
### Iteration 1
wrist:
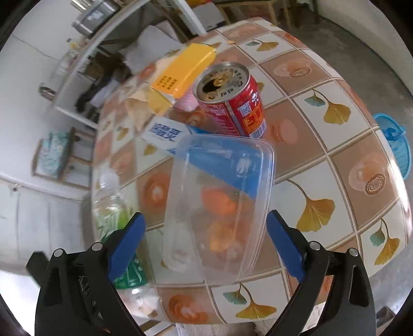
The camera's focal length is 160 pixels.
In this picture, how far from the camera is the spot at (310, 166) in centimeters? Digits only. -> 15.5
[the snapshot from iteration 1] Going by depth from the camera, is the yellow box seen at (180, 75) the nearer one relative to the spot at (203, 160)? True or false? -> True.

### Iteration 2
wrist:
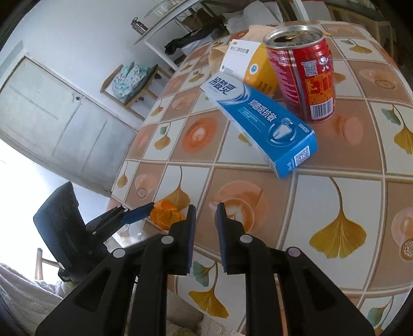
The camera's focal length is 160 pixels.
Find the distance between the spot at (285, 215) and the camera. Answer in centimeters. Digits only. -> 12.2
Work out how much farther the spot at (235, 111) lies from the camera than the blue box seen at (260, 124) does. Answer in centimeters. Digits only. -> 2.7
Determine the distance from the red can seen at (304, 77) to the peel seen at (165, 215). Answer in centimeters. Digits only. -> 20.8
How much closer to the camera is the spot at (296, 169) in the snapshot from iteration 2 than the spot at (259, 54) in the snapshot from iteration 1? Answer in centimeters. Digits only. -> 10.2
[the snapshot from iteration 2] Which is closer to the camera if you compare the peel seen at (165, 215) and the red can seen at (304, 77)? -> red can
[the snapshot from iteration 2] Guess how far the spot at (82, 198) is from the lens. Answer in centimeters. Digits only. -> 121.5
